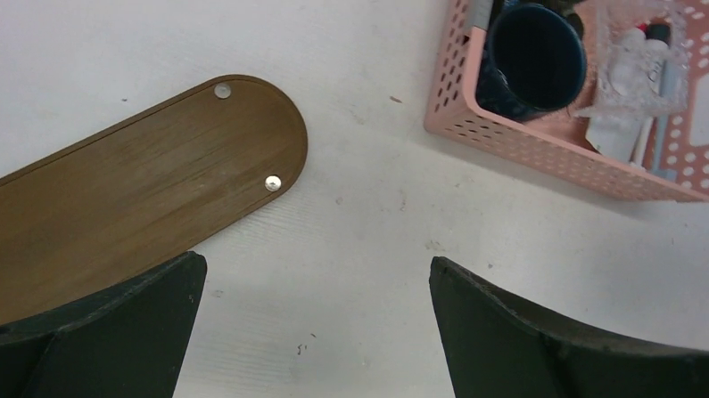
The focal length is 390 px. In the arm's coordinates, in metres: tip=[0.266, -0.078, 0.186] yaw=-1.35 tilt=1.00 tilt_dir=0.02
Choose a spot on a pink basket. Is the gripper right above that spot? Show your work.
Pink basket: pixel (544, 142)
Going straight down, the gripper lands at: (260, 254)
Offset right in the picture ≈ 0.218 m
Offset up in the picture ≈ 0.094 m
Picture right, in the arm's axes = (cos(yaw), sin(yaw)) = (cos(-1.35), sin(-1.35)) = (0.219, -0.976)
Picture up, in the arm's axes = (-sin(yaw), cos(yaw)) = (0.976, 0.219)
Move = offset right × picture right + offset up × picture up = 0.218 × (0.219, -0.976) + 0.094 × (0.976, 0.219) = (0.139, -0.192) m
Target = tip + move = (0.266, -0.078) + (0.139, -0.192) = (0.405, -0.270) m
Length of the move = √(0.139² + (-0.192)²) = 0.237 m
Lined up (within 0.02 m)? 0.237 ≥ 0.02, so no
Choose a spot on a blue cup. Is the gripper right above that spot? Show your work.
Blue cup: pixel (531, 76)
Going straight down, the gripper lands at: (260, 254)
Offset right in the picture ≈ 0.211 m
Offset up in the picture ≈ 0.151 m
Picture right, in the arm's axes = (cos(yaw), sin(yaw)) = (cos(-1.35), sin(-1.35)) = (0.219, -0.976)
Picture up, in the arm's axes = (-sin(yaw), cos(yaw)) = (0.976, 0.219)
Move = offset right × picture right + offset up × picture up = 0.211 × (0.219, -0.976) + 0.151 × (0.976, 0.219) = (0.194, -0.173) m
Target = tip + move = (0.266, -0.078) + (0.194, -0.173) = (0.460, -0.251) m
Length of the move = √(0.194² + (-0.173)²) = 0.260 m
Lined up (within 0.02 m)? 0.260 ≥ 0.02, so no
